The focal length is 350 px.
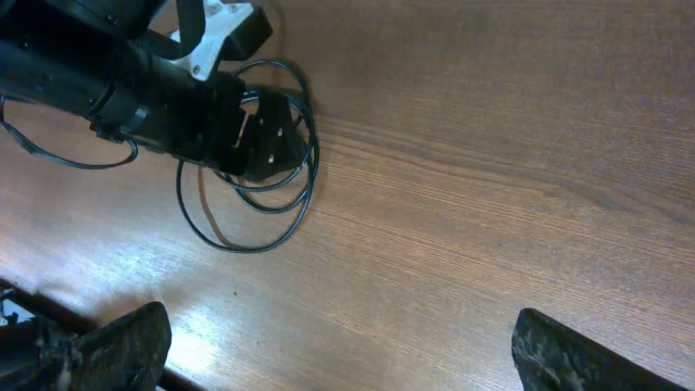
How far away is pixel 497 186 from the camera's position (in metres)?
0.33

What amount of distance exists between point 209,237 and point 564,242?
1.262ft

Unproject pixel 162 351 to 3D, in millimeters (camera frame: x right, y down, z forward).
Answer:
(-48, 41, 92)

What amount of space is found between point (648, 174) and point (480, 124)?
14.0cm

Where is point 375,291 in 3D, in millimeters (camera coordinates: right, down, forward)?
(31, 99, 359)

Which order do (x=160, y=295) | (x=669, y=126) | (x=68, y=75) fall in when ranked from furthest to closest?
(x=160, y=295), (x=669, y=126), (x=68, y=75)

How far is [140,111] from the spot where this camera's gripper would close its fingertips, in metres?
0.19

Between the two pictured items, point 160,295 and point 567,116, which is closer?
point 567,116

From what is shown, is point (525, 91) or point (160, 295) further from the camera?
point (160, 295)

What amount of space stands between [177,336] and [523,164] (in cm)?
44.5

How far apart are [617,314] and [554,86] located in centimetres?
20.3

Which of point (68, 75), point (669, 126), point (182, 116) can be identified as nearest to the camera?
point (68, 75)

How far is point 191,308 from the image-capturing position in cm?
43.7

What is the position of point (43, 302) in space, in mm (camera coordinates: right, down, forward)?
(-462, 166, 537)

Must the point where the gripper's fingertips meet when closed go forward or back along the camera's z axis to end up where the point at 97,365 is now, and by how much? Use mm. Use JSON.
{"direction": "back", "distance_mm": 28}

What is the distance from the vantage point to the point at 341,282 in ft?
1.22

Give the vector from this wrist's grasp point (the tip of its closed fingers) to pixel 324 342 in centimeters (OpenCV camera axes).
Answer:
(-2.1, 12.2, 27.8)

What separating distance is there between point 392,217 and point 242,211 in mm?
184

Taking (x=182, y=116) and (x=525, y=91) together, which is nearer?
(x=182, y=116)

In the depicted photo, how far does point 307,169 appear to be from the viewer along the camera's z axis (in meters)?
0.40

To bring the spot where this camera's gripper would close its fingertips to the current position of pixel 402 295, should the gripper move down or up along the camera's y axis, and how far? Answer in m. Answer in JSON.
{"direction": "down", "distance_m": 0.065}

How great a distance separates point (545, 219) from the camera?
312 millimetres

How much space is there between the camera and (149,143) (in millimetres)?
237

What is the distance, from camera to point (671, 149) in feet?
0.94

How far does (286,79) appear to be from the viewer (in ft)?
1.39

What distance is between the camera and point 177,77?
0.765 feet

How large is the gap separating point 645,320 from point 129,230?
58.2 cm
